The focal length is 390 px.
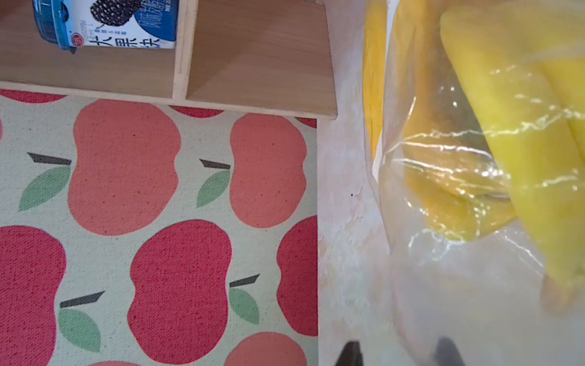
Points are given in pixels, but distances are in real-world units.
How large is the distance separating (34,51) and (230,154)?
0.278m

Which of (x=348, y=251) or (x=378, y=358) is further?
(x=348, y=251)

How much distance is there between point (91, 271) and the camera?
63.1cm

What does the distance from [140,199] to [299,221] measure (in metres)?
0.243

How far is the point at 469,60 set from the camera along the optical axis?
0.134m

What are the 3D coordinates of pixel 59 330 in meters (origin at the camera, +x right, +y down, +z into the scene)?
(-0.286, 0.174, 0.617)

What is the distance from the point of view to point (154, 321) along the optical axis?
2.118 ft

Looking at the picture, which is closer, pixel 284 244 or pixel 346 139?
pixel 346 139

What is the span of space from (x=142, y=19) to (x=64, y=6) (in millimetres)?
61

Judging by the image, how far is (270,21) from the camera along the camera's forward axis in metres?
0.597

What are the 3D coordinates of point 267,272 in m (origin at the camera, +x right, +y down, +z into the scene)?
(-0.031, 0.137, 0.693)

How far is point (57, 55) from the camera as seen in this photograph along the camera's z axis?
500 mm

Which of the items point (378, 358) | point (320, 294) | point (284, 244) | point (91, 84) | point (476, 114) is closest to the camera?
point (476, 114)

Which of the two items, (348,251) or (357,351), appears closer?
(357,351)

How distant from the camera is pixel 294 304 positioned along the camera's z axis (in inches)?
27.51

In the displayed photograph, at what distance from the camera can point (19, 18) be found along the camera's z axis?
501 millimetres

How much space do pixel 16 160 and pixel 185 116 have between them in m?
0.209

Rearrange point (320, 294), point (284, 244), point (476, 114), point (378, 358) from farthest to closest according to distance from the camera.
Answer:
point (284, 244) > point (320, 294) > point (378, 358) > point (476, 114)

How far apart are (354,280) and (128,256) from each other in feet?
1.106

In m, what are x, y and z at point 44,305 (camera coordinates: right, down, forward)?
(-0.303, 0.142, 0.615)

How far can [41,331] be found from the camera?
613mm

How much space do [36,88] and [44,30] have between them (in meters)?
0.082

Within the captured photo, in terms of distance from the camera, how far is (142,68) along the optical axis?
51.5cm
